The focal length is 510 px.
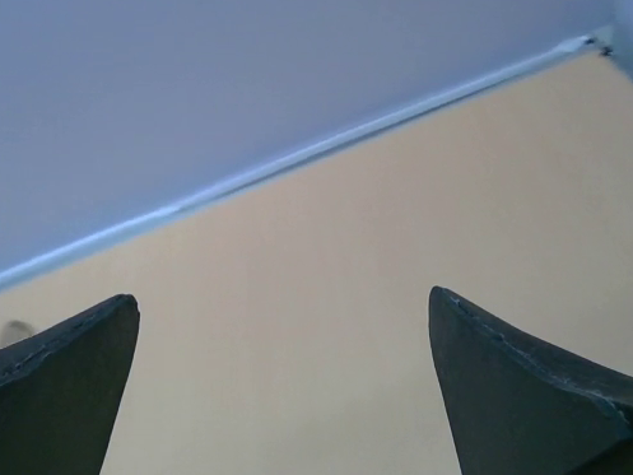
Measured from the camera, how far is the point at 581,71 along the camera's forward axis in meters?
0.515

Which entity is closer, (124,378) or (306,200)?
(124,378)

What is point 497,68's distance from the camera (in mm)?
558

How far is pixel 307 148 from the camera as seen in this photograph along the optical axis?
58.7 centimetres

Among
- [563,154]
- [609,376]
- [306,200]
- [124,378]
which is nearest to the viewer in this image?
[609,376]

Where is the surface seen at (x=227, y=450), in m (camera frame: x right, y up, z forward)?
(-0.069, -0.164, 0.385)

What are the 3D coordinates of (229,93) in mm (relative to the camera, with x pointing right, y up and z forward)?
(-92, 153, 531)

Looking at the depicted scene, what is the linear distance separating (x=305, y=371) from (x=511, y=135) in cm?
29.8

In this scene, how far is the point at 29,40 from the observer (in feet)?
1.478

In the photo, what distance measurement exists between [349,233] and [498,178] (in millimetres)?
145

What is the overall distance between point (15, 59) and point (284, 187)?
28.9cm

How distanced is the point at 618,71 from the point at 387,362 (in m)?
0.368

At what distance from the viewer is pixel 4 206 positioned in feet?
1.924

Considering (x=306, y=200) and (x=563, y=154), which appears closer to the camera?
(x=563, y=154)

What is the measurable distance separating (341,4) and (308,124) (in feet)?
0.452

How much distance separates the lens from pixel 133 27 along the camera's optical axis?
0.460m

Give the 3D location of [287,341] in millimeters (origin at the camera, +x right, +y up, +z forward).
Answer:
(-25, -89, 428)

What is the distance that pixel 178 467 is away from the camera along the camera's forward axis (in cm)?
38.8

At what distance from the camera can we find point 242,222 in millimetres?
544

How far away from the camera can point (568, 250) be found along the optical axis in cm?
39.6

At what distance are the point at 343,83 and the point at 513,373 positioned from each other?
49.3cm

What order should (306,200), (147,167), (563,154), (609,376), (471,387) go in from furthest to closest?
(147,167) > (306,200) > (563,154) > (471,387) > (609,376)

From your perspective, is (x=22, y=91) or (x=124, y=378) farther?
(x=22, y=91)
